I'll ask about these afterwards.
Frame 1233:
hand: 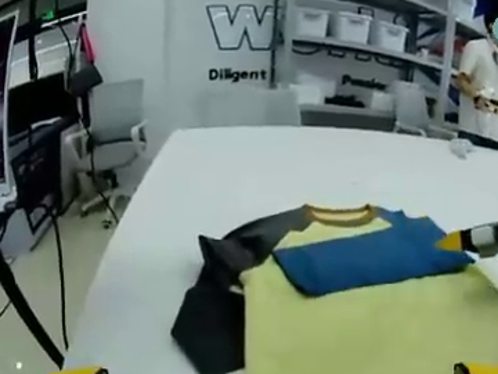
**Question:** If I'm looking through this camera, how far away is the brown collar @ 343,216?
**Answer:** Depth: 18.8 inches.

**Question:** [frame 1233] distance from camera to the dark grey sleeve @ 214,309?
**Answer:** Somewhere near 10.4 inches.

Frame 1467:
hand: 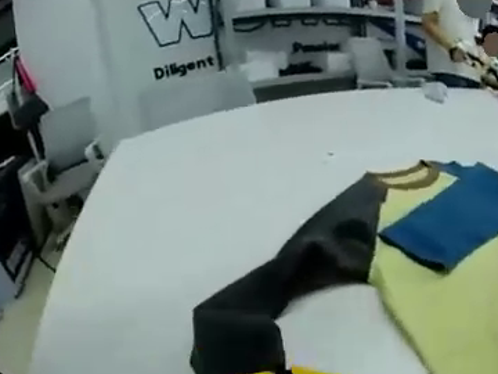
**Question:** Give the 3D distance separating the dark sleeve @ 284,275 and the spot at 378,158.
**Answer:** 13.2 inches

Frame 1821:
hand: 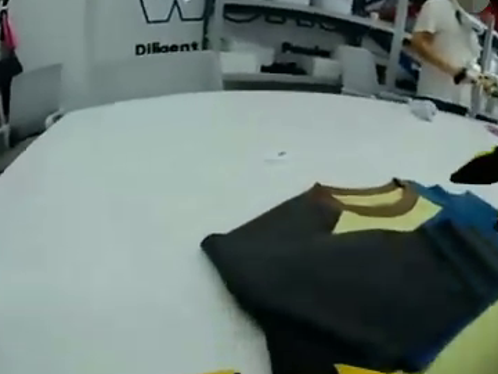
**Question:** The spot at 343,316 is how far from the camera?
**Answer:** Its depth is about 6.1 inches.

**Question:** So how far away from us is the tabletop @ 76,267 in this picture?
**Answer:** About 8.0 inches.

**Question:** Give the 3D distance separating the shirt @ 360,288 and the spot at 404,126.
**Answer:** ~25.4 inches

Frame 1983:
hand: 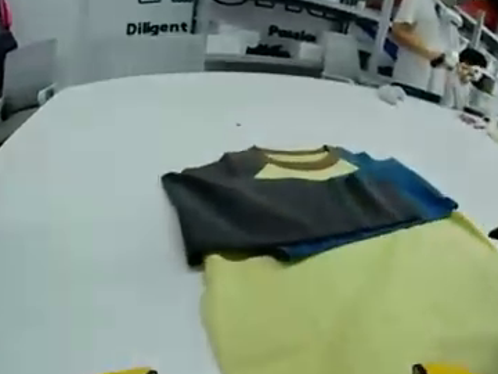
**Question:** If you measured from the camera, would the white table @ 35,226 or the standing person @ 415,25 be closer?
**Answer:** The white table sits closer.

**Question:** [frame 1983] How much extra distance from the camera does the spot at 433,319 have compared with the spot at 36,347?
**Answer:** Around 1.8 inches, I think.

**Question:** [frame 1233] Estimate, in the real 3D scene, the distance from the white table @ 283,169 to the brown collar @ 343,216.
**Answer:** ~9.6 inches

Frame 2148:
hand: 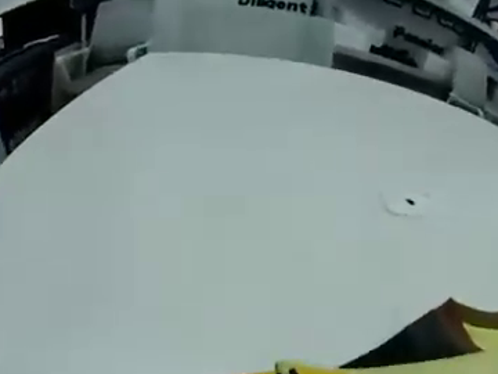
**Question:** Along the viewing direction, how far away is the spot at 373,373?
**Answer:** I'd say 4.8 inches.

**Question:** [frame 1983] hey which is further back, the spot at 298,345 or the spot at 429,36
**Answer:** The spot at 429,36 lies farther out.

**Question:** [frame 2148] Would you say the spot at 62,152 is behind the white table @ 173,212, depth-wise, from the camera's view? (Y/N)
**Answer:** Y.

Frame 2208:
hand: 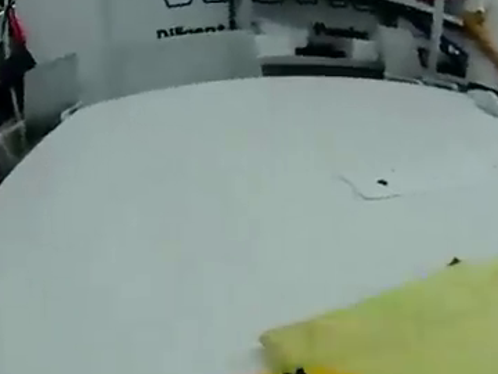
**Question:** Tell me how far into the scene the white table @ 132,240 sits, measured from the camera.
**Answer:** About 8.0 inches.

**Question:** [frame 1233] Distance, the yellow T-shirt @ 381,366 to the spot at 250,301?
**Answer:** approx 5.7 inches

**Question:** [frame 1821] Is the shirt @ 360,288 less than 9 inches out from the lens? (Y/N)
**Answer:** Y.

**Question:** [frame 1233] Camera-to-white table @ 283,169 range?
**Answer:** Estimated at 27.2 inches.

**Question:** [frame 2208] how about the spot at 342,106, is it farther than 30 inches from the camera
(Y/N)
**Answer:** N.

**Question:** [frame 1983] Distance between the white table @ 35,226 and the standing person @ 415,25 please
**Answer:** My estimate is 72.3 inches.

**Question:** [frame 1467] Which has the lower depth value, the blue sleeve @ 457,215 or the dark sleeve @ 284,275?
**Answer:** The dark sleeve, I think.

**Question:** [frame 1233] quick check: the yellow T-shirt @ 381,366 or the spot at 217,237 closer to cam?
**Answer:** The yellow T-shirt @ 381,366.

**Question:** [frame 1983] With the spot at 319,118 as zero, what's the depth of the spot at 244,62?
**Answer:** The gap is 64.8 inches.

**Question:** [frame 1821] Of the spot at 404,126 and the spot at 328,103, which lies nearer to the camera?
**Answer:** Closer: the spot at 404,126

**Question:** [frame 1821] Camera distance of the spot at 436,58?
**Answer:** Looks like 47.5 inches.

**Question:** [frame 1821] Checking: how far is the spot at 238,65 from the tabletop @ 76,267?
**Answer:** The distance is about 77.1 inches.

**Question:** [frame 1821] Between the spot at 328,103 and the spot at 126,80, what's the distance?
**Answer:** Close to 26.4 inches.

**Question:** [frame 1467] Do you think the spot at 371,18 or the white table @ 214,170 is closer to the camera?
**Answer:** The nearer one is the white table @ 214,170.

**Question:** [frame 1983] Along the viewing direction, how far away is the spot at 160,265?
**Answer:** 8.9 inches, roughly.

